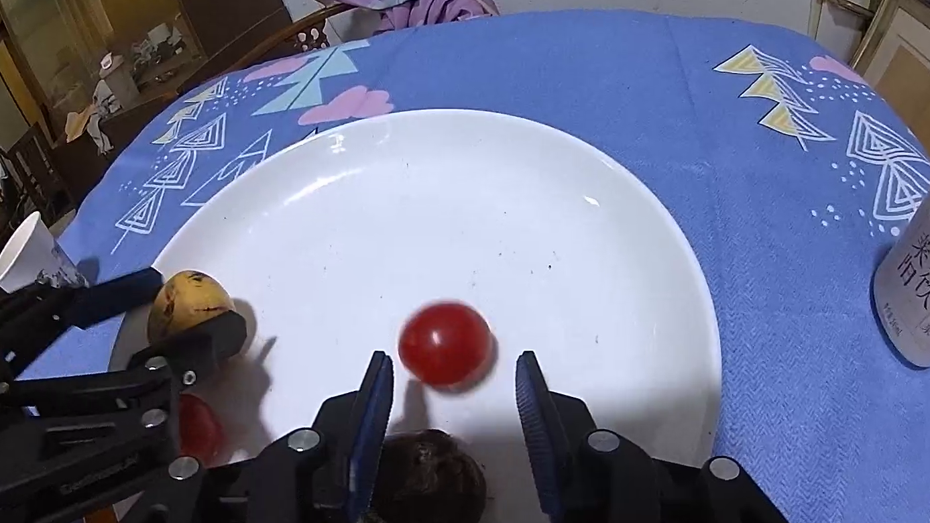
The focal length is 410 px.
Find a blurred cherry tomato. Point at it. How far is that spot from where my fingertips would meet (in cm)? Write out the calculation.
Where the fingertips would meet: at (459, 373), depth ≈ 12.9 cm
Blurred cherry tomato: at (445, 343), depth ≈ 13.1 cm
Ahead = object depth − fingertip depth = 13.1 − 12.9 = 0.2 cm
Right of the fingertips ≈ -0.5 cm
Down from the fingertips ≈ -0.9 cm
Distance = √(ahead² + right² + down²) = √(0.2² + (-0.5)² + (-0.9)²) = 1.0 cm
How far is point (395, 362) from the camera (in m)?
0.16
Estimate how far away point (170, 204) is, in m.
0.29
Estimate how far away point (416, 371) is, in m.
0.14
